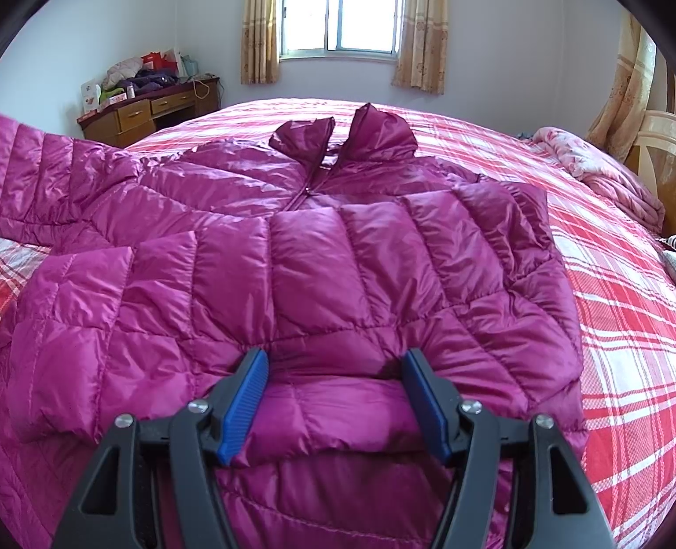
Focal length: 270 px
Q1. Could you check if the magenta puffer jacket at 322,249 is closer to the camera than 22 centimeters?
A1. Yes

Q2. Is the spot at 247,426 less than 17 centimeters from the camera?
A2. Yes

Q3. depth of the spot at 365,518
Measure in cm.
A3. 6.5 centimeters

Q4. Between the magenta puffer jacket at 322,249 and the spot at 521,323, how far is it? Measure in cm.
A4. 11.7 centimeters

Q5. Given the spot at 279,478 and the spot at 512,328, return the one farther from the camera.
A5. The spot at 512,328

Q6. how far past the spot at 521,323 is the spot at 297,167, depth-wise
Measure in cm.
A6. 15.1 centimeters

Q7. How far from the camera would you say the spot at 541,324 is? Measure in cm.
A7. 10.9 centimeters

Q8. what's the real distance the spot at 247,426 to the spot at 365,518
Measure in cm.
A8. 5.4 centimeters

